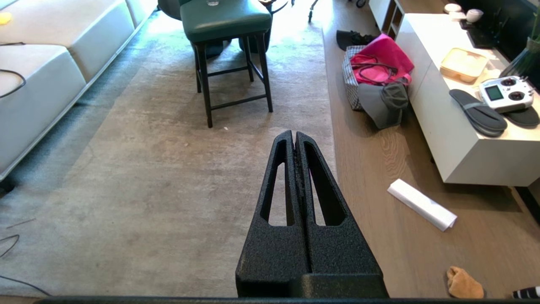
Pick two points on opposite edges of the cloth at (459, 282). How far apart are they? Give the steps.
Physical size ≈ 12.0 cm
Edge pixels: (447, 282), (478, 282)
Apparent size = 478 - 447 = 31 px
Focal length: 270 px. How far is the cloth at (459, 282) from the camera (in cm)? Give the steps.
Distance from the camera = focal length * physical size / apparent size = 270 * 12.0 / 31 = 104.5 cm
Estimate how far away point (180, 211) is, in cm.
130.0
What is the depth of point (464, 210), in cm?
129.4
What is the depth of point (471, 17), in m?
1.617
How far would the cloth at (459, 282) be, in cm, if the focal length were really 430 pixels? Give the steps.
Distance from the camera = focal length * physical size / apparent size = 430 * 12.0 / 31 = 166.5 cm
